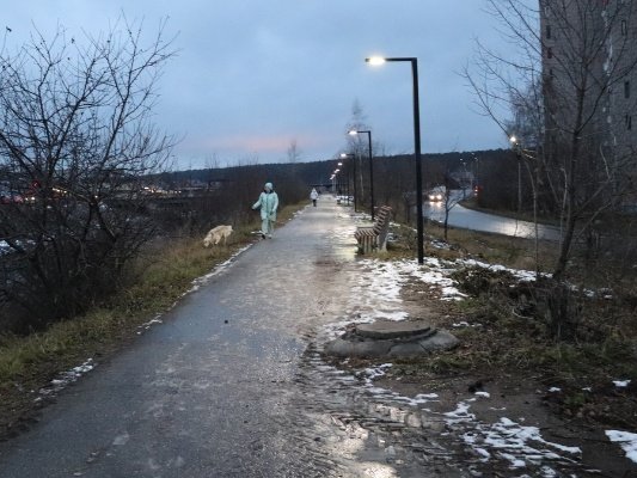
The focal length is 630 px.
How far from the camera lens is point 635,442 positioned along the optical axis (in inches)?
157

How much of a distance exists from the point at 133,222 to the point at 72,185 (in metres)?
1.53

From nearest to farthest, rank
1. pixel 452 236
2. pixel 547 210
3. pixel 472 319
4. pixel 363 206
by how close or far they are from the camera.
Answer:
pixel 472 319 → pixel 547 210 → pixel 452 236 → pixel 363 206

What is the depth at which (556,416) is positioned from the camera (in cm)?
460

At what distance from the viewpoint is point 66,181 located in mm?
9147

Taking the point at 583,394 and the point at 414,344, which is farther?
the point at 414,344

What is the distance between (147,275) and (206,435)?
27.6ft

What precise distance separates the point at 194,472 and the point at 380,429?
4.51ft

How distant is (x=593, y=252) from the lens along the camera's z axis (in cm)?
1160

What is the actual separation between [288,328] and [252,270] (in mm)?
5713

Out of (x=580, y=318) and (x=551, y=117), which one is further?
(x=551, y=117)

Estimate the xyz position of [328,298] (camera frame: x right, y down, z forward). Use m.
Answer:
(0.15, 0.92, 9.91)

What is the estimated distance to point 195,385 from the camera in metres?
5.52

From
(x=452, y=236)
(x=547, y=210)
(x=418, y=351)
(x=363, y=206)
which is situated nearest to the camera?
(x=418, y=351)

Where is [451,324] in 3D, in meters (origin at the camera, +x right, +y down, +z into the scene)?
(1.59, 1.02, 7.67)

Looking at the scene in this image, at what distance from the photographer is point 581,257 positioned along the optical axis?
11.1 metres

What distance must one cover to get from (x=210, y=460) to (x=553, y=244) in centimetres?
1242

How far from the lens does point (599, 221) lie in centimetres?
1202

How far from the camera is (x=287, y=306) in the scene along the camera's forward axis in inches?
367

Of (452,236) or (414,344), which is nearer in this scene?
(414,344)

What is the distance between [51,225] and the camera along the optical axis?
9.19m

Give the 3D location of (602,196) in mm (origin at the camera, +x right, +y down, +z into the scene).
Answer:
(4301, -642, 9795)

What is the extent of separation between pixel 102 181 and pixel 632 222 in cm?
961
